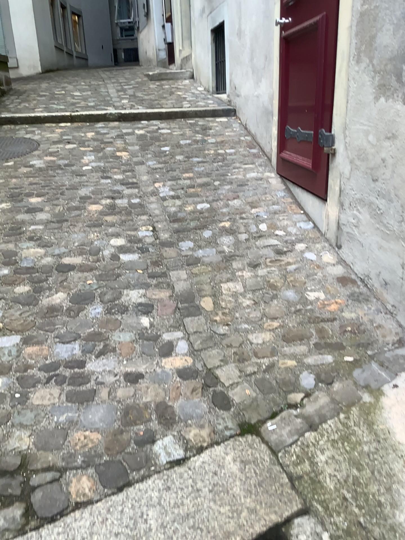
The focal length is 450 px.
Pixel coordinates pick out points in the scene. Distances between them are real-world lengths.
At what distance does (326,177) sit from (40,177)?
2.02 metres

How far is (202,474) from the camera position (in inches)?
50.7

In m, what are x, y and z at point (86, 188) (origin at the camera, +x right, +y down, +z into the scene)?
(-0.79, -0.52, 3.07)

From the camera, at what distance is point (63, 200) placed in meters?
2.89

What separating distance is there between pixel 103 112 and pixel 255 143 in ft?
5.99

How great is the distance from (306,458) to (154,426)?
0.48 metres

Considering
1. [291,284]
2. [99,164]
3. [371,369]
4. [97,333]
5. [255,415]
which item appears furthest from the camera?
[99,164]

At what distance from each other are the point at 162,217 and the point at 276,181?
92 centimetres

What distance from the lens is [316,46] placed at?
2316mm

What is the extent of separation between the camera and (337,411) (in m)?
1.48

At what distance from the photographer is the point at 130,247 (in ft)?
7.87

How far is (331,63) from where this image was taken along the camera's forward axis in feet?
7.19

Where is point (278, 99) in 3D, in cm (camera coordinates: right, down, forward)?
(53, -114, 309)

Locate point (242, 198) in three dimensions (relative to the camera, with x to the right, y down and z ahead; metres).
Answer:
(0.26, -0.42, 2.89)

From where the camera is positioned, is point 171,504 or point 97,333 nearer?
point 171,504

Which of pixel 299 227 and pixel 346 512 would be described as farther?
pixel 299 227

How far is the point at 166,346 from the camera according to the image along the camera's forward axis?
178 cm

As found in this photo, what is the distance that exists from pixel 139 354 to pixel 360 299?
969 mm

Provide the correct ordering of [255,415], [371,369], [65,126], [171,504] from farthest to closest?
[65,126] → [371,369] → [255,415] → [171,504]

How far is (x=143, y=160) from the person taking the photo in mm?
3547

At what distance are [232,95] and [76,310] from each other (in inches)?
139

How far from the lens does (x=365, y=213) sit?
1985 mm

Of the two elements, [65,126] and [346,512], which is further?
[65,126]
